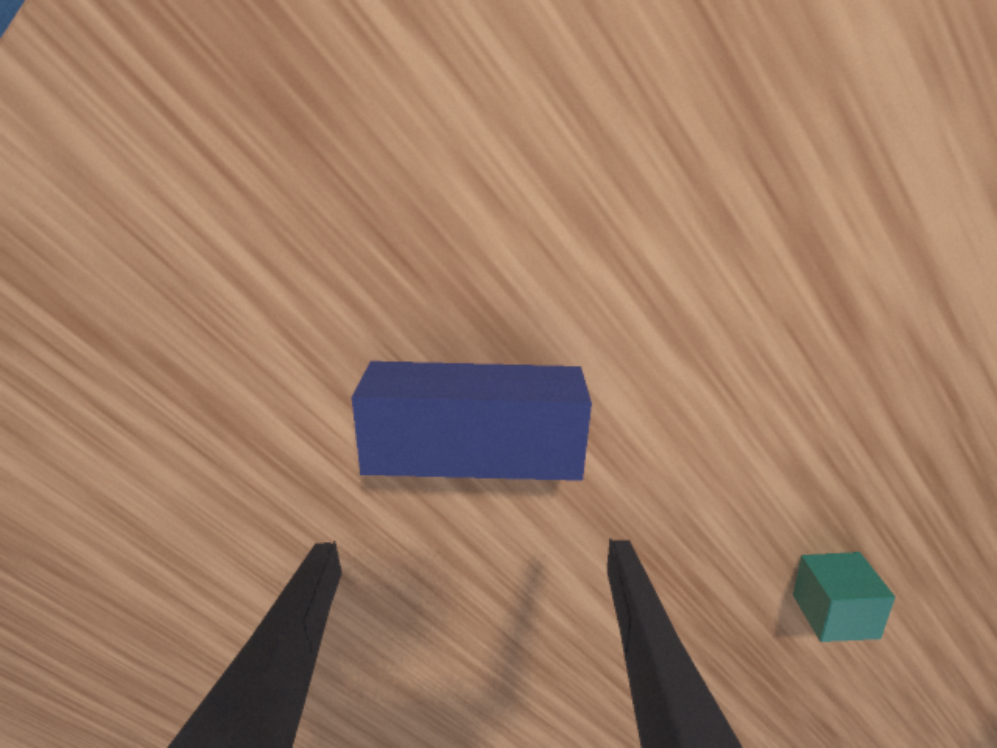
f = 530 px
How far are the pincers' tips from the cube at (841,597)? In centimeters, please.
16

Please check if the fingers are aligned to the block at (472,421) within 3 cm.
Yes.

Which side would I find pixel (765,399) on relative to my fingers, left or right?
right

